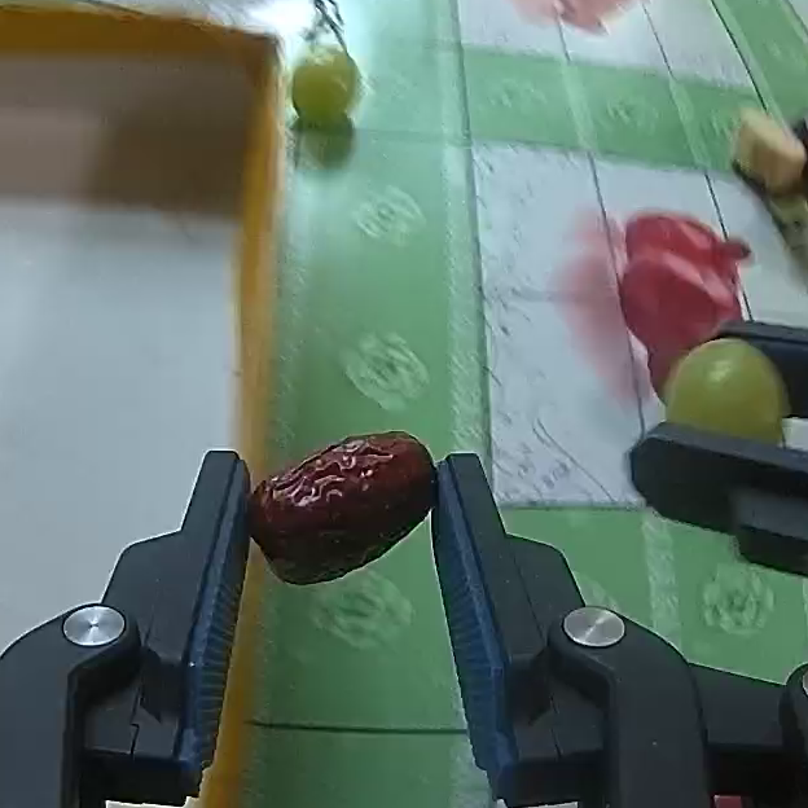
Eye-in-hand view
(1) Ignore everything else; how wide is the small red bumpy fruit near x=321, y=517?
Solution: roughly 0.7 inches
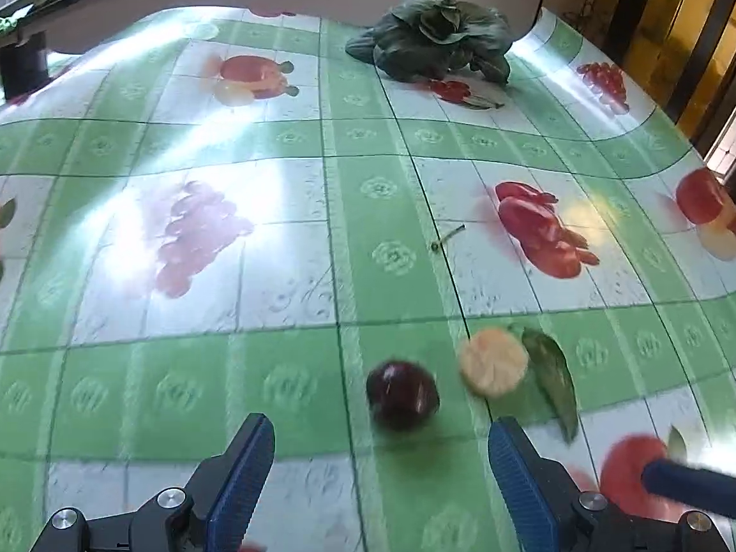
(2) Ignore everything else; how wide is the dark plum near x=401, y=388?
Solution: roughly 1.0 inches
